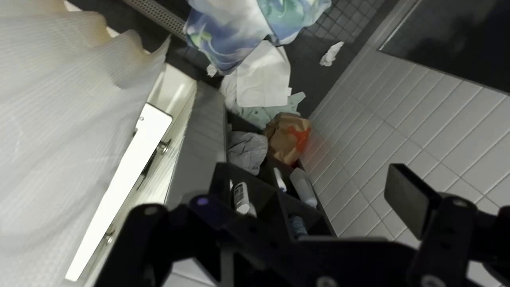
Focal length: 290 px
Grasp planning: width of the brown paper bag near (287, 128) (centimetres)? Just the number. 22.1
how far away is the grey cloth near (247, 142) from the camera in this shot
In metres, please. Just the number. 1.157
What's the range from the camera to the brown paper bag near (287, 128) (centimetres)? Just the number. 132.8
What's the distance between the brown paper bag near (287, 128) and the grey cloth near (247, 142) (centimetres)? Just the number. 25.6
